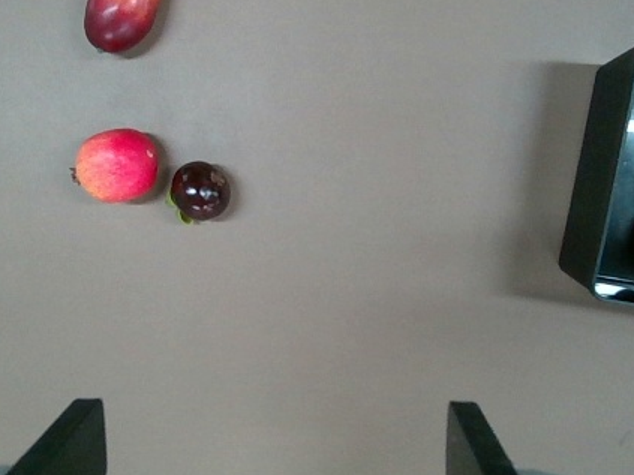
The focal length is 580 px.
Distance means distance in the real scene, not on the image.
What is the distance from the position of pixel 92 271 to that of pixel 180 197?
0.150 meters

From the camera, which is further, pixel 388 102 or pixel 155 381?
pixel 155 381

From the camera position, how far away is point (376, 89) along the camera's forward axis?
60.8 centimetres

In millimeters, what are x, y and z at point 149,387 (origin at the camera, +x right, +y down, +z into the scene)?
(-187, 166, 652)

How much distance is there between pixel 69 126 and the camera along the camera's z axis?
617mm

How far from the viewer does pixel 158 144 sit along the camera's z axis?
61.8 centimetres

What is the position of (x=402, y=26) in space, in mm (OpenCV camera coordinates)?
(90, -222, 600)

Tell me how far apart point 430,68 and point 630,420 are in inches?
17.47

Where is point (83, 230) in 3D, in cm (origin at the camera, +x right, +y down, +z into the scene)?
(-25.5, -0.9, 63.1)

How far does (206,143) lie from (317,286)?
195 mm

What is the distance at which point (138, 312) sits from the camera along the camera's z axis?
0.641 metres

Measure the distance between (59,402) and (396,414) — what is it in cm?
37.8

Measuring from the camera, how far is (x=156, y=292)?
638mm

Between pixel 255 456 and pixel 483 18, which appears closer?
pixel 483 18

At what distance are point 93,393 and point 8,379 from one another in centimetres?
9.8

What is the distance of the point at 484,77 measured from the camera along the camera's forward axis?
1.990ft

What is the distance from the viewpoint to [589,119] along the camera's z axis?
1.974ft

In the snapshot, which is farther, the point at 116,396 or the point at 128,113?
the point at 116,396

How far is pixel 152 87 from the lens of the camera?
61.1 centimetres

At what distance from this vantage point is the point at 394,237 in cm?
62.7

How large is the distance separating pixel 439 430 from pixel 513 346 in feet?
0.405
